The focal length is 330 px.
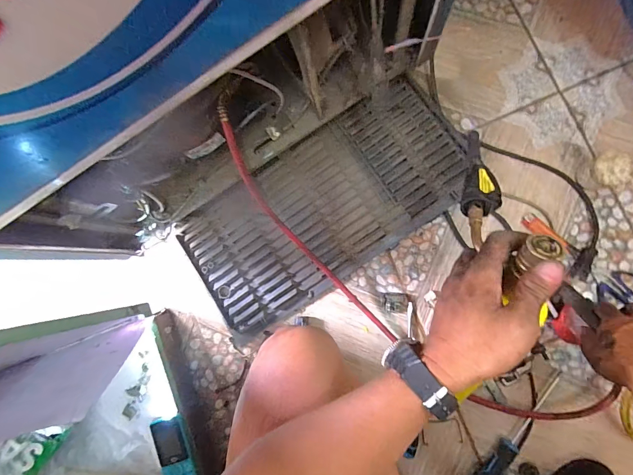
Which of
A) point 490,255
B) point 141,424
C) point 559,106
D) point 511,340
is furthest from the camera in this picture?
point 559,106

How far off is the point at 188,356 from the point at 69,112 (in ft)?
1.506

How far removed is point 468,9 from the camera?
2.103ft

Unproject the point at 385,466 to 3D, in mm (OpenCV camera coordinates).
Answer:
(55, 183, 266)

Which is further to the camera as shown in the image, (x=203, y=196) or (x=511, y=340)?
(x=203, y=196)

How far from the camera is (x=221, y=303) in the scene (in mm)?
642

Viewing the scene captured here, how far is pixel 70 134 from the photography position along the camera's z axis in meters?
0.449

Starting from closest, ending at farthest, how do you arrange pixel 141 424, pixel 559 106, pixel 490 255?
pixel 490 255 < pixel 141 424 < pixel 559 106

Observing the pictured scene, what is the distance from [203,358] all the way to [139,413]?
0.142 metres

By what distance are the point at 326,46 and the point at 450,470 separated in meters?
0.712

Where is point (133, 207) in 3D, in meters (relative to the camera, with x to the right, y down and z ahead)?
(-0.295, -0.047, 0.537)

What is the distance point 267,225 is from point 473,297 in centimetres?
43.9

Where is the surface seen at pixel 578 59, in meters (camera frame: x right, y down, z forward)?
(0.473, -0.322, 0.602)

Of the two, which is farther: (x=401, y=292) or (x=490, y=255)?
(x=401, y=292)

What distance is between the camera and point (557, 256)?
0.263 m

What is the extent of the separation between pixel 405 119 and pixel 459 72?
0.150 m

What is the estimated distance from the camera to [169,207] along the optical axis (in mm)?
572

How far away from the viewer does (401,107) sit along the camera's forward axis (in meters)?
0.608

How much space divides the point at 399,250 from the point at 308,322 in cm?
21.9

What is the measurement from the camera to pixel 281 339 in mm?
376

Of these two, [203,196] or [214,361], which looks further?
[214,361]

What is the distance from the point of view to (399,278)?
0.620 metres

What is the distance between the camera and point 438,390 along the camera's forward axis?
0.264 m
